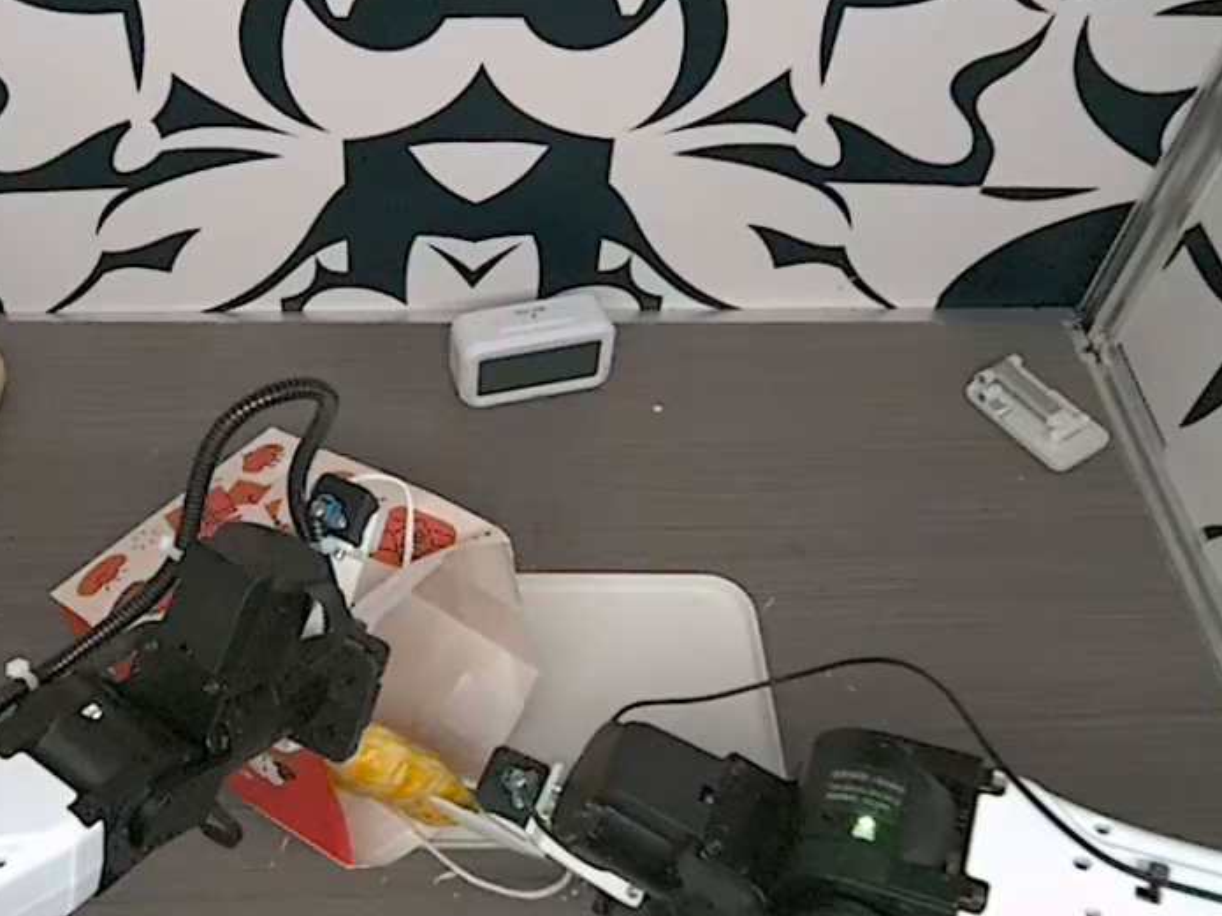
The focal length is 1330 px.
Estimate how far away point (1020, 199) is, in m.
1.170
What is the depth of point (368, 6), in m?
1.038
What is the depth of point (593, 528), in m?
1.087
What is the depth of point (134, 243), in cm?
120.4
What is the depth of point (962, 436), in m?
1.157
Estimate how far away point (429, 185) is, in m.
1.172
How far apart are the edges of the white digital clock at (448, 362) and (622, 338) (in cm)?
15.3
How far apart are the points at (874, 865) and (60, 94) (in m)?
0.890
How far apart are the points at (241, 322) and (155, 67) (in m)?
0.269
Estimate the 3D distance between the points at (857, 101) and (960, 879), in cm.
80.0
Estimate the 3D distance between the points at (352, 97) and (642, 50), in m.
0.238
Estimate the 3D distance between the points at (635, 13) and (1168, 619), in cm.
63.5
